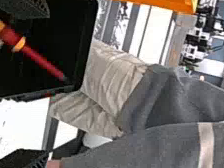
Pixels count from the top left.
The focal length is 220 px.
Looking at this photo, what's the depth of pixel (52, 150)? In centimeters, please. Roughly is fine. roughly 213 centimeters
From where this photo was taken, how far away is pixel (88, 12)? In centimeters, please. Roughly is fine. roughly 41 centimeters
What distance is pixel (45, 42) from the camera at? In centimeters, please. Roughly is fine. roughly 46 centimeters
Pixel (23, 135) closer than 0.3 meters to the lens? no
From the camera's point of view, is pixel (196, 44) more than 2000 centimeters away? no
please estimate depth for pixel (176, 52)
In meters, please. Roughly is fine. roughly 7.18 meters
